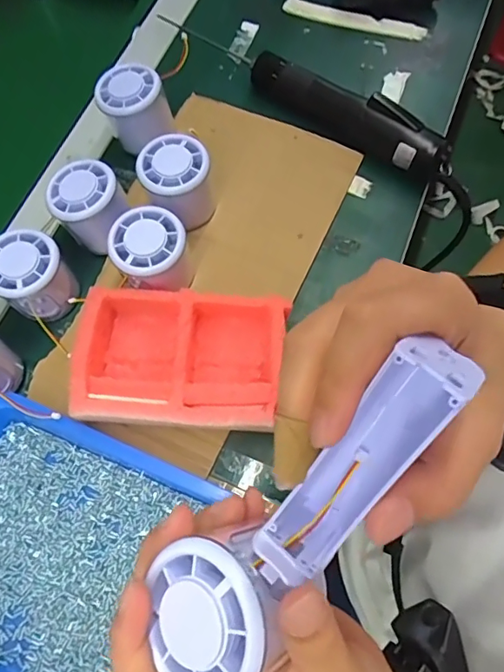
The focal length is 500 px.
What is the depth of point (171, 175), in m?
0.389
